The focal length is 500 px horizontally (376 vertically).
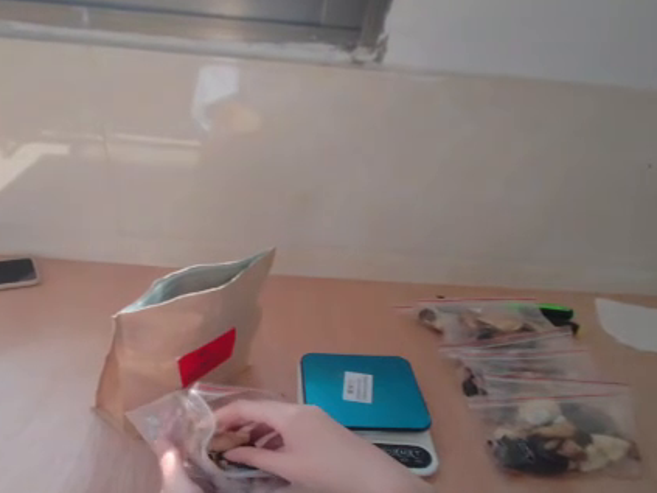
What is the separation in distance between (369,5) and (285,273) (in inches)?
17.57

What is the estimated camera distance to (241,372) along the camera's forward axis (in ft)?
1.789

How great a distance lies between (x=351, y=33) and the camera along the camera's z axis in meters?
0.576

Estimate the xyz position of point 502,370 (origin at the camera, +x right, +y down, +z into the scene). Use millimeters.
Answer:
(195, 192, 567)

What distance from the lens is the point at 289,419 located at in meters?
0.303

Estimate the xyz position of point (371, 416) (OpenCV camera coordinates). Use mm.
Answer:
(42, 228, 475)

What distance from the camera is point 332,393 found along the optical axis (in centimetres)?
50.1

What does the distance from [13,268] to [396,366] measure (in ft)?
1.830

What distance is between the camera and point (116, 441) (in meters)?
0.430

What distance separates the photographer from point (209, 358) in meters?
0.439

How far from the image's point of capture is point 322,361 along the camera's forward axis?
1.830ft

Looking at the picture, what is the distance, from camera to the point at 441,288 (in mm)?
784

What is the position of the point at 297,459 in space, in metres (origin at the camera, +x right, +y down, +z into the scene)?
(-0.020, 0.183, 0.294)

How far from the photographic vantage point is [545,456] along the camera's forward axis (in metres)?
0.474
